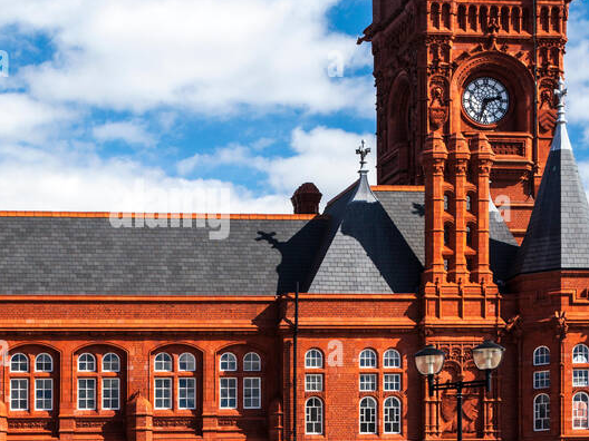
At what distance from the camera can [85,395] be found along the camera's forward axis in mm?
55430

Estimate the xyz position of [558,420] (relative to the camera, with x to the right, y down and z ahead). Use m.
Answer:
(9.73, 7.42, 56.94)

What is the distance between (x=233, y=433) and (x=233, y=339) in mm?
3540

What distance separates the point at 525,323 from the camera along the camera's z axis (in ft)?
192

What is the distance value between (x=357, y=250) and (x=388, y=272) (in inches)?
57.9

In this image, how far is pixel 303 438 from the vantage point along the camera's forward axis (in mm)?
56145

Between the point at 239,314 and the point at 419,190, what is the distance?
32.3ft

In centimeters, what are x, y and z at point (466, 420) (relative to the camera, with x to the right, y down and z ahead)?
(647, 755, 5764)

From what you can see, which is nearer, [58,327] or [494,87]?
[58,327]

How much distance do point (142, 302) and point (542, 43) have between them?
21529 mm

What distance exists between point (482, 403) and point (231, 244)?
37.3ft

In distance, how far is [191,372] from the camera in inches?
2224

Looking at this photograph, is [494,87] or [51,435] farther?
[494,87]

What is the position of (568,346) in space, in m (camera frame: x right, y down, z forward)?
(10.16, 4.72, 57.36)

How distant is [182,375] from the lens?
56367 millimetres

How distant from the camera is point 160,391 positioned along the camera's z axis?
56189 millimetres

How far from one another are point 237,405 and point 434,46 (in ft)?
59.8

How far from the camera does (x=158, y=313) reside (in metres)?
56.3

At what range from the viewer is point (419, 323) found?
57591 millimetres

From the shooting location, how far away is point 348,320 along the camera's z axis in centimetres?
5697

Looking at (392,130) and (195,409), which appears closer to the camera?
(195,409)
